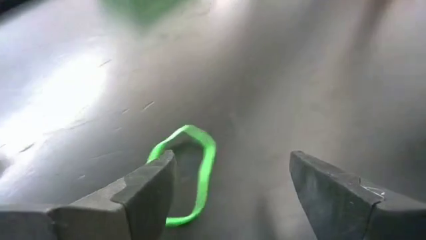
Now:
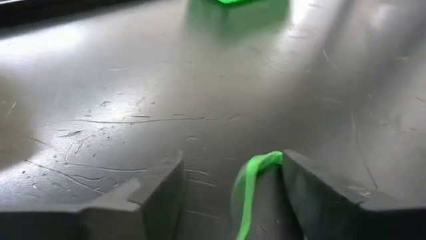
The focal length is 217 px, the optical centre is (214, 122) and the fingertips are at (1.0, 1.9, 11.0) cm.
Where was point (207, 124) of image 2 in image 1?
[128, 114]
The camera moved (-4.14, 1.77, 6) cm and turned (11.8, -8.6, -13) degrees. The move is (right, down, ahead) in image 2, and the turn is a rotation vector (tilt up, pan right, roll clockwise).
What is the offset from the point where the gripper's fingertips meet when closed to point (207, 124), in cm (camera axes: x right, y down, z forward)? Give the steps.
Match in image 1: (128, 114)
Lens distortion: small
Corrected for the turn = (128, 114) rotated by (-11.8, 8.6, 13) degrees = (162, 143)
Parallax in x = 162 - 207 = -45 px
Pixels from centre = 162 - 214 = -52 px
Depth = (focal length * move right - pixels from centre * move ahead) / parallax = (217 * (-4.14) - (-52) * 6) / (-45) = (-898.38 - (-312)) / (-45) = -586.38 / (-45) = 13.0 cm
Right of the camera = (x - centre x) * depth / focal length = (207 - 214) * 13.0 / 217 = -0.4 cm
Down from the camera = (y - centre y) * depth / focal length = (124 - 122) * 13.0 / 217 = 0.1 cm
Offset = (right, down, depth) - fingertips = (-0.4, 0.1, 13.0) - (1.0, 1.9, 11.0) = (-1.4, -1.8, 2.0) cm
Is that point where the fingertips would close? no
